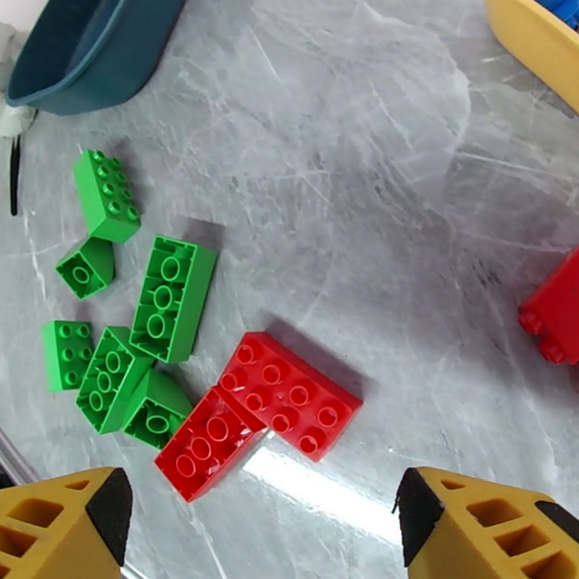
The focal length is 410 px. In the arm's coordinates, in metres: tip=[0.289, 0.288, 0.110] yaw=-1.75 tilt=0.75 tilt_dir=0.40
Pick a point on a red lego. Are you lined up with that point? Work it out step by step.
Red lego: pixel (291, 396)
Where the gripper would land if it went straight down: (362, 419)
Offset right in the image ≈ -0.027 m
Offset up in the image ≈ 0.014 m
Image right, in the arm's axes = (cos(yaw), sin(yaw)) = (cos(-1.75), sin(-1.75)) = (-0.178, -0.984)
Image up, in the arm's axes = (-sin(yaw), cos(yaw)) = (0.984, -0.178)
Move = offset right × image right + offset up × image up = -0.027 × (-0.178, -0.984) + 0.014 × (0.984, -0.178) = (0.019, 0.024) m
Target = tip + move = (0.289, 0.288) + (0.019, 0.024) = (0.308, 0.312) m
Distance to move = √(0.019² + 0.024²) = 0.031 m
Lined up (within 0.02 m)? 0.031 ≥ 0.02, so no
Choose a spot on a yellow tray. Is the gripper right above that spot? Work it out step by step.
Yellow tray: pixel (553, 50)
Where the gripper would land if it went straight down: (362, 419)
Offset right in the image ≈ 0.112 m
Offset up in the image ≈ 0.152 m
Image right, in the arm's axes = (cos(yaw), sin(yaw)) = (cos(-1.75), sin(-1.75)) = (-0.178, -0.984)
Image up, in the arm's axes = (-sin(yaw), cos(yaw)) = (0.984, -0.178)
Move = offset right × image right + offset up × image up = 0.112 × (-0.178, -0.984) + 0.152 × (0.984, -0.178) = (0.130, -0.137) m
Target = tip + move = (0.289, 0.288) + (0.130, -0.137) = (0.419, 0.151) m
Distance to move = √(0.130² + (-0.137)²) = 0.189 m
Lined up (within 0.02 m)? 0.189 ≥ 0.02, so no
